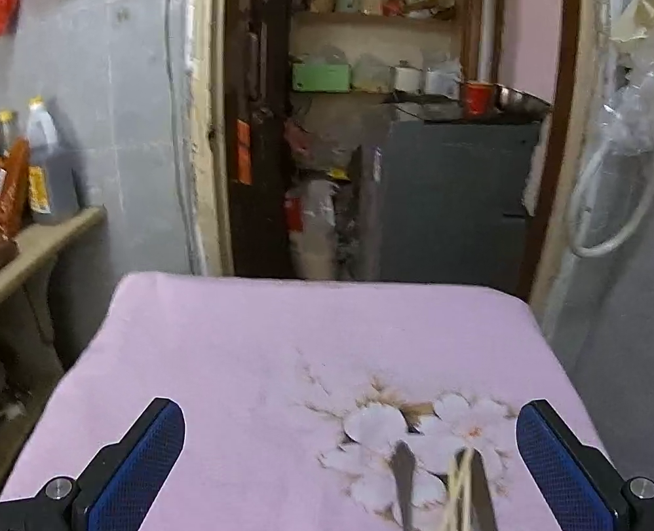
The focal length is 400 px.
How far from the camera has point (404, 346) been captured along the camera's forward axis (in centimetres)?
38.4

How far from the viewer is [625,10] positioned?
18.58 inches

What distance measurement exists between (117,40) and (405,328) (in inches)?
27.41

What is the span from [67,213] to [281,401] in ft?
2.07

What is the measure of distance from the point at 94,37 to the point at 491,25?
61.40 inches

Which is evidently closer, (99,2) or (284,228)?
(99,2)

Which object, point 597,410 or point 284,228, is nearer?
point 597,410

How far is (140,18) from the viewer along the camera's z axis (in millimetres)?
569

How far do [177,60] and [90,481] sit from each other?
71.1cm

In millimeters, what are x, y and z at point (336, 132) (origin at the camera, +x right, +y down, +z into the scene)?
(40, -634, 1855)

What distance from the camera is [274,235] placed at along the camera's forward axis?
1.57 m

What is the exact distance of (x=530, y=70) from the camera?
1159 millimetres

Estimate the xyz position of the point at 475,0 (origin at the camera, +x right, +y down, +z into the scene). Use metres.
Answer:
(0.642, -1.210, 1.444)

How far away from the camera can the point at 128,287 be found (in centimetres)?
44.4

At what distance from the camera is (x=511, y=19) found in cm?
127.4

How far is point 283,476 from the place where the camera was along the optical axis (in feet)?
0.84
